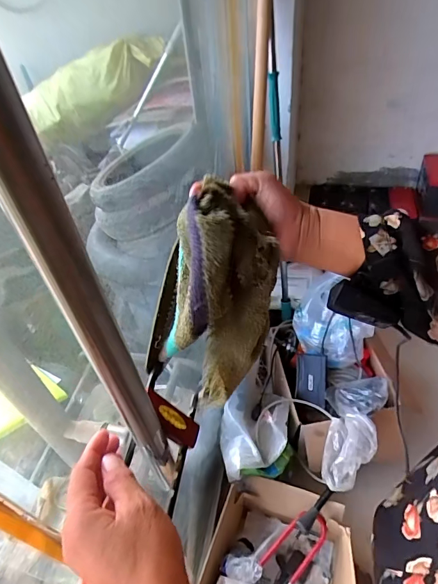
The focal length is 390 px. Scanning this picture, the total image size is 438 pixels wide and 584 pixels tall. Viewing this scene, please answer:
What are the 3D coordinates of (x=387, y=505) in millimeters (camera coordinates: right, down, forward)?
(144, 182, 336)

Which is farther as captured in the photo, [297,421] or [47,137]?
[47,137]

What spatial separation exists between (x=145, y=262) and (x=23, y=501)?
0.879 m

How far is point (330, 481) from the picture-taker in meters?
1.069

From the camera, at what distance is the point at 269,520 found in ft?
3.930

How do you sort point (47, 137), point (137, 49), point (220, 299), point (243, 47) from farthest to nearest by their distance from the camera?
point (47, 137) → point (137, 49) → point (243, 47) → point (220, 299)

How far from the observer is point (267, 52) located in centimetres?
96.1

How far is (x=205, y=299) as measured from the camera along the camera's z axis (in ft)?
1.227

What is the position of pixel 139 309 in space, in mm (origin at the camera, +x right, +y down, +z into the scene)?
(-266, 59, 1314)

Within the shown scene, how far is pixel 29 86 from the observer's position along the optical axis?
83.88 inches

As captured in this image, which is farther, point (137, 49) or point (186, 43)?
point (137, 49)

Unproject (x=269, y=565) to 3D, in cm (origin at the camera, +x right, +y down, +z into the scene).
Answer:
(14.4, 78.5, 112.8)

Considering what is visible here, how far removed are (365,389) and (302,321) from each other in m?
0.286

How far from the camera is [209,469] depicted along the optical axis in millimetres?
1174

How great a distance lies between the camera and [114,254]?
3.794ft

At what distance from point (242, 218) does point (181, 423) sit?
0.823ft

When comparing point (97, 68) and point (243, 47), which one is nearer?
point (243, 47)

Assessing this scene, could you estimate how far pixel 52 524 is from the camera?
349mm

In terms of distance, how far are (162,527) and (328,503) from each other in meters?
0.981

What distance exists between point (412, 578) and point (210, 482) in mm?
984

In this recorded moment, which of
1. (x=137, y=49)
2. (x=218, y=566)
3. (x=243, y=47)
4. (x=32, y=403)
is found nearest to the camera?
(x=32, y=403)

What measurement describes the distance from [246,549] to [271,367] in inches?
21.43

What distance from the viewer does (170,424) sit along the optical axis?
1.483 ft
